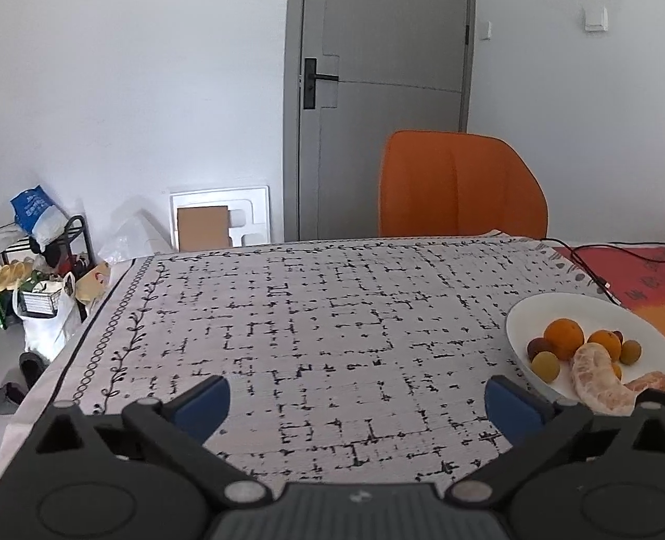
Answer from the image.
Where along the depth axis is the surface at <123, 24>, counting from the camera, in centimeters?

Its depth is about 127.4 cm.

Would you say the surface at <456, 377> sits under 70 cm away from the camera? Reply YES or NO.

YES

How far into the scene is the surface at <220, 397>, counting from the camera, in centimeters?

Estimated at 12.4 cm.

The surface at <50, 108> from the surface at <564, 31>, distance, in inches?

Around 84.7 in, point to point.

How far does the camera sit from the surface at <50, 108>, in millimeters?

That's 1347 mm.

